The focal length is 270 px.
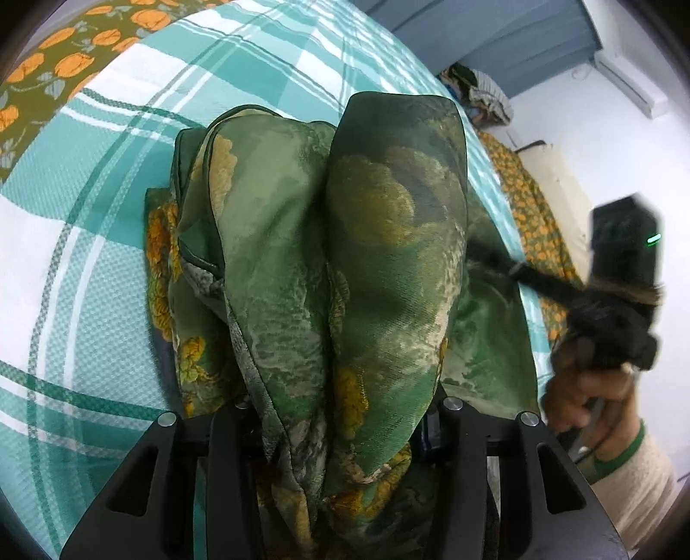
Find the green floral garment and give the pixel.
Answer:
(328, 267)

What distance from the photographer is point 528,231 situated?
110.6 centimetres

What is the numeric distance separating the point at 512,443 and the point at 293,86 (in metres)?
0.408

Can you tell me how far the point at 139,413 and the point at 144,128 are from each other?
202 mm

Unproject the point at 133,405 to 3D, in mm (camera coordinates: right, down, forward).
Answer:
(-111, 63, 99)

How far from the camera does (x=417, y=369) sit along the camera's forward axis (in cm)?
6.7

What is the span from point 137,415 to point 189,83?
28.6cm

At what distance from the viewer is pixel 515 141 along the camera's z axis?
5.680 feet

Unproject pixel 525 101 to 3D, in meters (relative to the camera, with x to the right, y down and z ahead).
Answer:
(1.687, -1.722, 1.544)

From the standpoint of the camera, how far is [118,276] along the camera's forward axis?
111mm

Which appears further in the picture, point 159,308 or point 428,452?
point 159,308

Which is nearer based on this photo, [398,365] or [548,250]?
[398,365]

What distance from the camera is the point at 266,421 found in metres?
0.071

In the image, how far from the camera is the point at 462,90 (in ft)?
5.427

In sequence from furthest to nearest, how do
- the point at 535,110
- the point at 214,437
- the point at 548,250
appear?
the point at 535,110 → the point at 548,250 → the point at 214,437

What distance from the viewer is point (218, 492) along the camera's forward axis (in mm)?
44

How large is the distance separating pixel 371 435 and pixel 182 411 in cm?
11.1

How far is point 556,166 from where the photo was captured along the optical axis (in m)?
1.366

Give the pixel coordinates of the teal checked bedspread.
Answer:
[86, 241]
